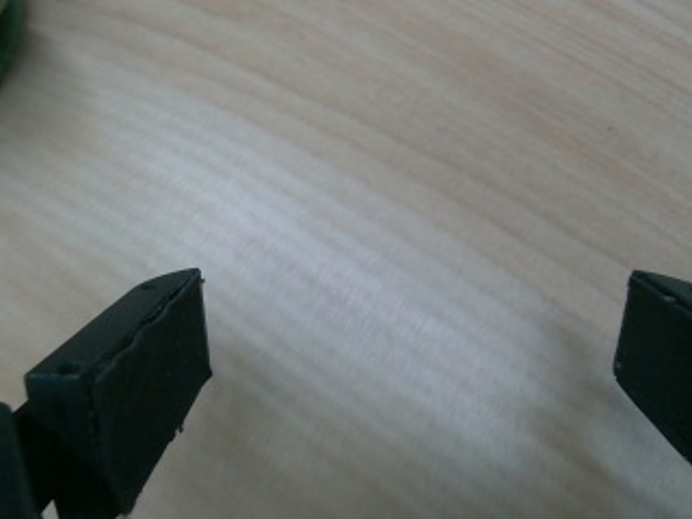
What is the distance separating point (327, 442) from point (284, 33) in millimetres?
120

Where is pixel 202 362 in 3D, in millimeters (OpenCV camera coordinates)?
(-29, 21, 96)

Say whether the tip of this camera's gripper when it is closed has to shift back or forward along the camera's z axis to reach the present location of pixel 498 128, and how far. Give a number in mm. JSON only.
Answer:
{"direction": "forward", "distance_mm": 19}

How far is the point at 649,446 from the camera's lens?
0.328 feet

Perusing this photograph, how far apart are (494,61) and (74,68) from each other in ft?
0.419

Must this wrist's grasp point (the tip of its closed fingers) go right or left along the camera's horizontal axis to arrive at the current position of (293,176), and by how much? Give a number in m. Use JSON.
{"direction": "left", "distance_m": 0.029}

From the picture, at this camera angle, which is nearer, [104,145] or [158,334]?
[158,334]

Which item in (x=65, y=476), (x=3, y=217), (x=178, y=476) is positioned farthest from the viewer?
(x=3, y=217)

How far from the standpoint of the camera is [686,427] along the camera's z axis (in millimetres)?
73

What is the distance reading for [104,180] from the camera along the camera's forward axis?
131 millimetres

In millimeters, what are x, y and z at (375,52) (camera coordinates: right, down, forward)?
(9, -63, 143)

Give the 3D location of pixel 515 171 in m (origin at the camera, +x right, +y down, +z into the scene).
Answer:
(0.046, -0.024, 0.126)

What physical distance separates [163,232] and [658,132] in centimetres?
13.9

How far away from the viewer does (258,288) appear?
0.118 m

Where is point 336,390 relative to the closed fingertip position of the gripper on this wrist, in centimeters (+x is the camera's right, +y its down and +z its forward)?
(-1.6, 2.2, -0.4)

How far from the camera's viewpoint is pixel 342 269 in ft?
0.389

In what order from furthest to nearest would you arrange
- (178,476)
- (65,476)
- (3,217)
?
(3,217) → (178,476) → (65,476)

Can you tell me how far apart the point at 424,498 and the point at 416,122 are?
9.7cm

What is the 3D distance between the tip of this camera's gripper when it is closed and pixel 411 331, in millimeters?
9

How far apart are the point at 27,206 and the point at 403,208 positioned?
0.100 meters

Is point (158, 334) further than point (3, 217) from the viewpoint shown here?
No

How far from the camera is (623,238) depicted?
0.117m

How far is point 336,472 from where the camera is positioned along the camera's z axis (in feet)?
0.334

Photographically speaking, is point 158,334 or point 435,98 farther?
point 435,98

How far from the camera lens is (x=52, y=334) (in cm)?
11.5

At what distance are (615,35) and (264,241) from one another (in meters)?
0.124

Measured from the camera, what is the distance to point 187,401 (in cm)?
8.5
